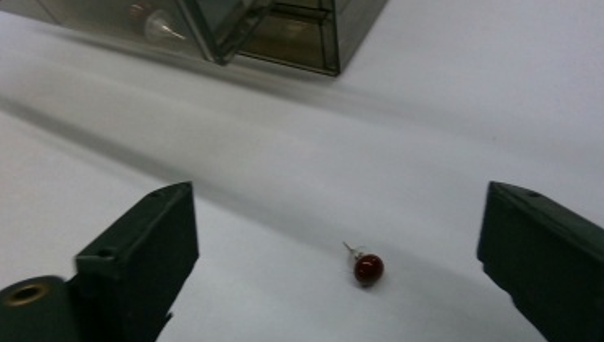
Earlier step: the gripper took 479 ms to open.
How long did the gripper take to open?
The gripper took 479 ms to open.

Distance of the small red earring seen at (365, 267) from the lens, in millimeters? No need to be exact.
~128 millimeters

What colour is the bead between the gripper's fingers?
Dark red

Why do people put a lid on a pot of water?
A lid keeps heat in, so the water boils faster.

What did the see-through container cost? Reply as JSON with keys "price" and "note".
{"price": null, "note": "The price can't be told from the photo."}

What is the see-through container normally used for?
It is normally used for storing small items.

